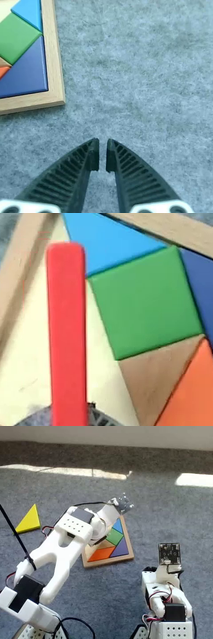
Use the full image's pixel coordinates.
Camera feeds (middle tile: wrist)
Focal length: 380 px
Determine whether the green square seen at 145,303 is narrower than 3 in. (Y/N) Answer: Y
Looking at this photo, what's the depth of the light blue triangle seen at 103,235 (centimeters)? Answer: about 13.6 cm
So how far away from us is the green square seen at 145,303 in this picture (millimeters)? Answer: about 139 mm
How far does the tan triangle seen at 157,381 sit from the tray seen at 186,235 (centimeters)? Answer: about 5.3 cm
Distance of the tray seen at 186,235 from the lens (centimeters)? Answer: about 13.1 cm
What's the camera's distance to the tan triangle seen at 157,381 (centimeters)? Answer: about 14.3 cm
